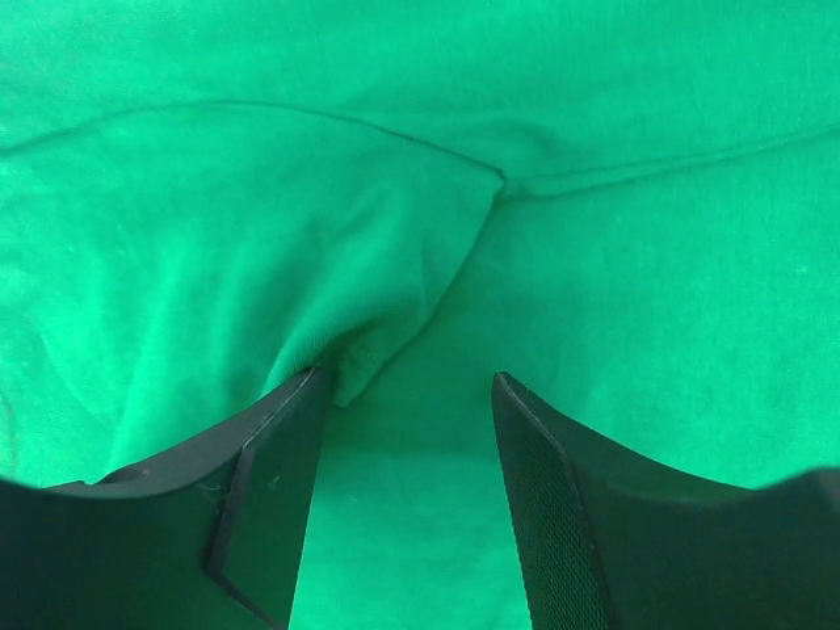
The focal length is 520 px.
How far is it, along the gripper's heading, from the fingertips to the green cloth located at (x=579, y=196) in cm?

2.7 cm.

In the left-right direction, how far is the green cloth located at (x=579, y=196) from the fingers?
Options: 4.5 cm right | 4.5 cm left

4.5 cm right

